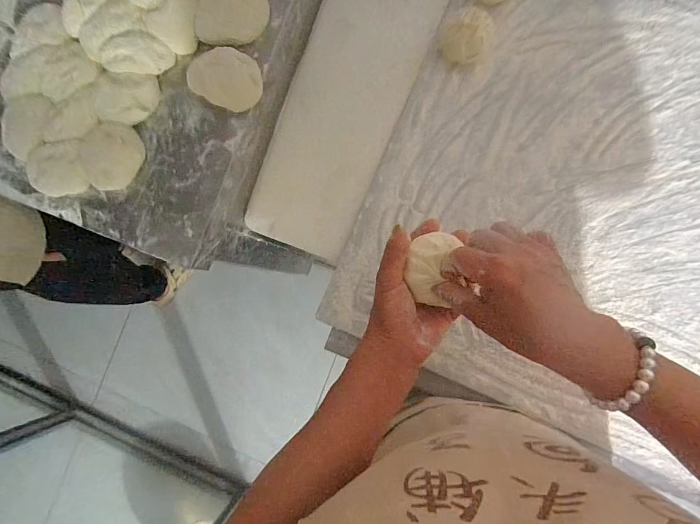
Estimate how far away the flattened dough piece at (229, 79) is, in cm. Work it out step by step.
Opposite edges: (186, 79), (263, 79)
Physical size ≈ 9.0 cm
Apparent size = 263 - 186 = 77 px
Focal length ≈ 360 px
Distance = focal length · physical size / apparent size = 360 · 9.0 / 77 = 42.1 cm
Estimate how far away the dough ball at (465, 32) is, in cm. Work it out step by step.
Opposite edges: (466, 6), (466, 67)
Physical size ≈ 7.9 cm
Apparent size = 67 - 6 = 61 px
Distance = focal length · physical size / apparent size = 360 · 7.9 / 61 = 46.6 cm
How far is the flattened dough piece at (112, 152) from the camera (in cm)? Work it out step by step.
Opposite edges: (112, 122), (112, 190)
Physical size ≈ 8.3 cm
Apparent size = 190 - 122 = 68 px
Distance = focal length · physical size / apparent size = 360 · 8.3 / 68 = 43.9 cm
